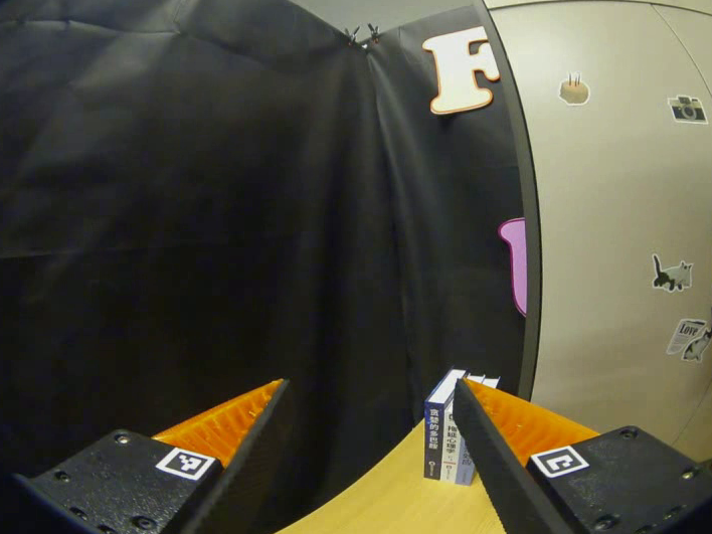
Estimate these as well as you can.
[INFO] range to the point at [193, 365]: 41.3 centimeters.
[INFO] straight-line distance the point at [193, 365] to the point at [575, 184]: 55.2 centimeters.
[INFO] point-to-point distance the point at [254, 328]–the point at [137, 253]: 24.9 centimeters.
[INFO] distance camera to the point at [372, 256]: 83.0 centimeters.
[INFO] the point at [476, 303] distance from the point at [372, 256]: 31.8 centimeters.
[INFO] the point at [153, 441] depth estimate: 7.2 centimeters.
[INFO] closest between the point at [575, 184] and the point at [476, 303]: The point at [575, 184].
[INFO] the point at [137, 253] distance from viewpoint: 34.1 centimeters.
